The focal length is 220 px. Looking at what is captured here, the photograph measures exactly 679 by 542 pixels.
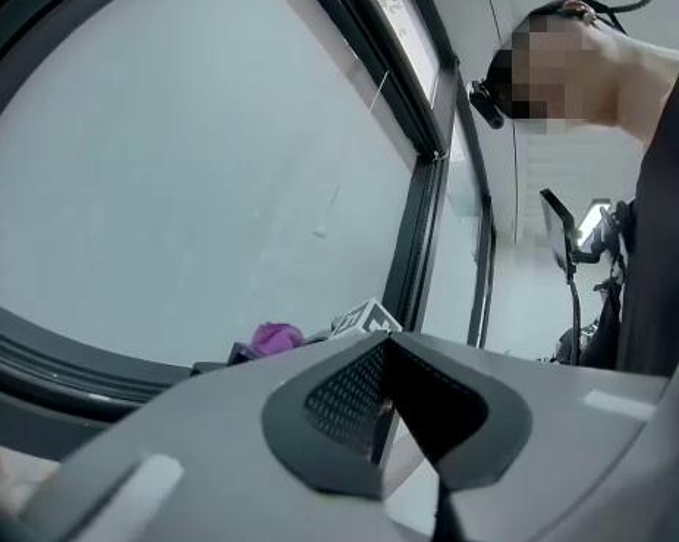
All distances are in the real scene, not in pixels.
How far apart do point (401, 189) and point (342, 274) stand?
1.192 feet

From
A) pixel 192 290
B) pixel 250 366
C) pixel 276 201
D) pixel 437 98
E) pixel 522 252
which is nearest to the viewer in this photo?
pixel 250 366

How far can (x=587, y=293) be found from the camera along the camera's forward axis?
201.0 centimetres

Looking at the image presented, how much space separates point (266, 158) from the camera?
1.096 ft

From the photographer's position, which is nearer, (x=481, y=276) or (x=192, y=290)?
(x=192, y=290)

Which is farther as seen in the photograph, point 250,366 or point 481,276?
point 481,276

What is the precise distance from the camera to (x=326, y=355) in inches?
3.61

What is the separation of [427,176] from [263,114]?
1.884 feet

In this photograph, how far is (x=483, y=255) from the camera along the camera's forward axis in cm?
213.3

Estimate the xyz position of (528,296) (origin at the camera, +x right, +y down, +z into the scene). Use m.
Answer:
(2.648, 0.488, 2.485)

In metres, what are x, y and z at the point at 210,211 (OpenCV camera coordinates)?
(-0.182, -0.076, 0.291)

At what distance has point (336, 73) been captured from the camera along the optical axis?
38.6cm

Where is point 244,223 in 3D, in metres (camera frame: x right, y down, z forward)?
(-0.147, -0.069, 0.332)

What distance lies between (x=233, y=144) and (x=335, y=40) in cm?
37.3

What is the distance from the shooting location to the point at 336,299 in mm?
514

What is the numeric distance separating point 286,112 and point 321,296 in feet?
1.20

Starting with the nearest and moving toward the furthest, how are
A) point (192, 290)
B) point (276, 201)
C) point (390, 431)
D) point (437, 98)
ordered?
point (192, 290), point (276, 201), point (390, 431), point (437, 98)

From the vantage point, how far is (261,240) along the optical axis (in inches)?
14.10

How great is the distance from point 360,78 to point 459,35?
1081 millimetres

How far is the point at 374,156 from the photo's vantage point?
53.6 cm

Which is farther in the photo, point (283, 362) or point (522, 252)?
point (522, 252)

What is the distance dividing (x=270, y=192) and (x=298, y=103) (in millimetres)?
184

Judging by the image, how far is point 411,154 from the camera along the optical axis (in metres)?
0.68
